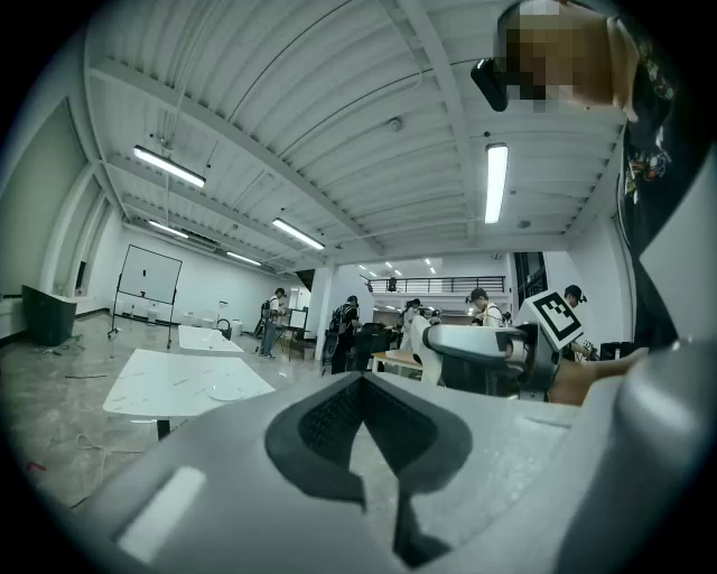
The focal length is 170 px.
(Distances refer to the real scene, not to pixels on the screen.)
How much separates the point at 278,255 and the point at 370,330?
4.23 metres

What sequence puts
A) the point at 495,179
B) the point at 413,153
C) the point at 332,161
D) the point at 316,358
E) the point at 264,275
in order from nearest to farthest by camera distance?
the point at 495,179, the point at 413,153, the point at 332,161, the point at 316,358, the point at 264,275

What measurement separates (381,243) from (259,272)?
427.4 cm

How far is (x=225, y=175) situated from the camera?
1.90 m

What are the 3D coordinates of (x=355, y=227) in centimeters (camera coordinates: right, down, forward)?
(-9.0, -111.1, 300.9)

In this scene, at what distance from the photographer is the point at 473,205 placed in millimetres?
1961

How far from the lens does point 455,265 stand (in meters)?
6.28

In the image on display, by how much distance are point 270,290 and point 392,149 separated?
18.195 ft

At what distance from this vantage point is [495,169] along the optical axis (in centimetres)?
110.5

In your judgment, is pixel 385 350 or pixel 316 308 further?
pixel 316 308

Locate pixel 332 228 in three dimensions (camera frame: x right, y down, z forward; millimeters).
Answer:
(-584, -1217, 3341)

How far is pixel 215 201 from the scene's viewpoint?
2.50 m

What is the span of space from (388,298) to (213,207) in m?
5.52

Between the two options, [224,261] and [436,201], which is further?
[224,261]

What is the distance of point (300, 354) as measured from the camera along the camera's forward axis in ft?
14.18

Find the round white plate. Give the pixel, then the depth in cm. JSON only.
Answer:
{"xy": [229, 395], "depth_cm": 54.3}

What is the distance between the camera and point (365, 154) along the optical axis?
5.286 ft

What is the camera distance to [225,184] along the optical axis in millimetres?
2088
